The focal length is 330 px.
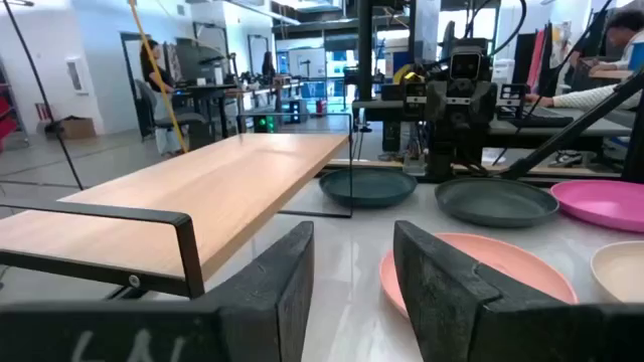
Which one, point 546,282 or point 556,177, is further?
point 556,177

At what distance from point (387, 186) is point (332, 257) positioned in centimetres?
28.0

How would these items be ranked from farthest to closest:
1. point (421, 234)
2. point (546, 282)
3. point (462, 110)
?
1. point (462, 110)
2. point (546, 282)
3. point (421, 234)

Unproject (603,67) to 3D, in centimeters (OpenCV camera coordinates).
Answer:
(239.8, -100.6, 277.6)

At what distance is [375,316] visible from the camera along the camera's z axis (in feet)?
1.11

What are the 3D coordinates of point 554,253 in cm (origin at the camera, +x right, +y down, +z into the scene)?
(30.7, 9.2, 43.0)

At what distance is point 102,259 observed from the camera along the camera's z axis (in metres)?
0.19

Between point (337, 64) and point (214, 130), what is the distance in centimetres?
183.1

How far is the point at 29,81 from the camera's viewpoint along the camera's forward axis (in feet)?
14.86

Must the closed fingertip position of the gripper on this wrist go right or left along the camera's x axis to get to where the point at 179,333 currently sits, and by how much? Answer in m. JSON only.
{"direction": "left", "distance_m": 0.026}

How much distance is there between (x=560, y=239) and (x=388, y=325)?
1.022 feet

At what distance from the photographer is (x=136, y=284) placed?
187 millimetres

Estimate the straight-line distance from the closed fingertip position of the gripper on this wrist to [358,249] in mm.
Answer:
367

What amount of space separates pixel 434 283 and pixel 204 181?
28.1cm

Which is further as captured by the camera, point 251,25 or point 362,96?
point 251,25

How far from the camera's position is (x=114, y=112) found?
482.7 cm

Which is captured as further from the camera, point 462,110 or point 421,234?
point 462,110

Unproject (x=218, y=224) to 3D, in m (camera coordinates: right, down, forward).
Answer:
(-0.074, 0.028, 0.226)

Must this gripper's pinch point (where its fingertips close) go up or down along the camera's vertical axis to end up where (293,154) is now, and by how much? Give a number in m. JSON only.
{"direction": "up", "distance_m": 0.056}

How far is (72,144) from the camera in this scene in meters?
4.45

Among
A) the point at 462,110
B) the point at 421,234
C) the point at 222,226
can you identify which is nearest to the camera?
the point at 421,234

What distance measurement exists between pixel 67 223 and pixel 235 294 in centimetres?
24.7

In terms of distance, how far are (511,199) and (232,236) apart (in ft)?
1.77

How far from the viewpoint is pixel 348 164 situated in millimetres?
826

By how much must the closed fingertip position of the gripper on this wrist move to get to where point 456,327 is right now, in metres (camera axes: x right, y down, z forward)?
(0.016, 0.009, -0.045)

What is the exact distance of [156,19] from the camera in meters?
4.58

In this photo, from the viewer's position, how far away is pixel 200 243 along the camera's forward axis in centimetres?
20.3
